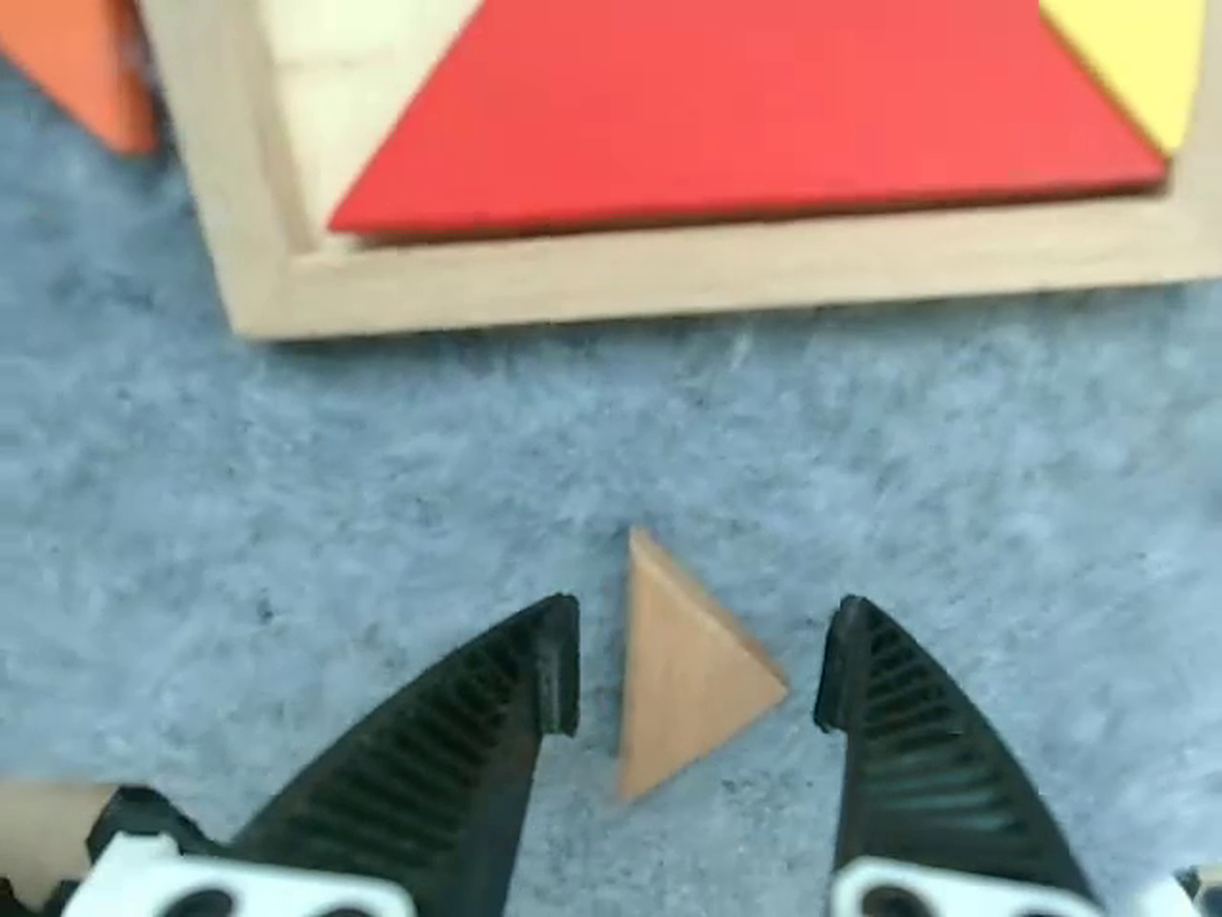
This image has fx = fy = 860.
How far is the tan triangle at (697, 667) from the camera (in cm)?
12.8
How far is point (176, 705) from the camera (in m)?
0.14
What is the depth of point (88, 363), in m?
0.12
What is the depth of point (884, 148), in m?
0.10
